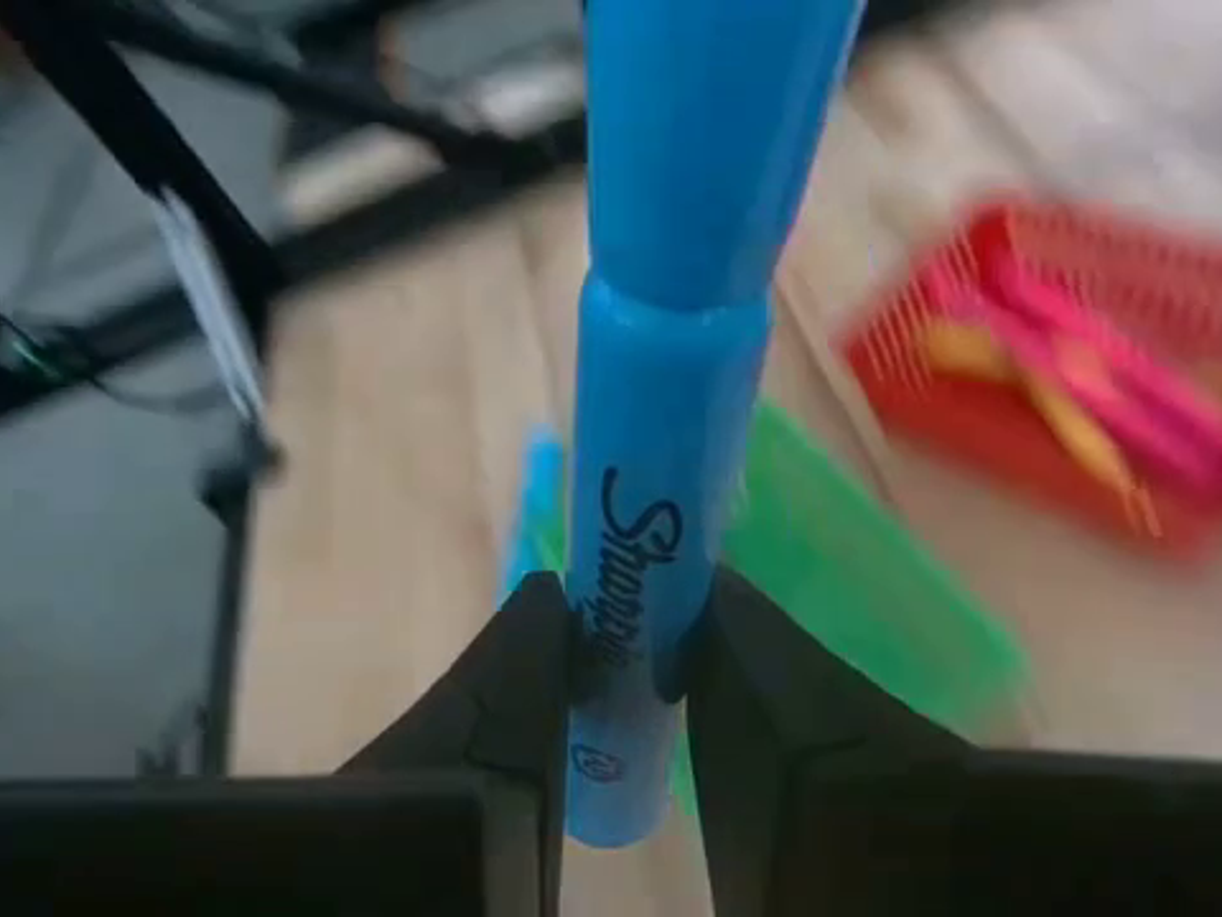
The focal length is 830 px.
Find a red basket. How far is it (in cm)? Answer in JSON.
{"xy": [1213, 301], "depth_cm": 31.6}
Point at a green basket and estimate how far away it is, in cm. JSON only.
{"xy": [815, 543], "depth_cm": 34.8}
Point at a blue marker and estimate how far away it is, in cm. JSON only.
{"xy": [714, 72], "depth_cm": 5.4}
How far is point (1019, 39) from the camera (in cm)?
50.3
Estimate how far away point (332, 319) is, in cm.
60.3
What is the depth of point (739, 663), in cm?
7.6
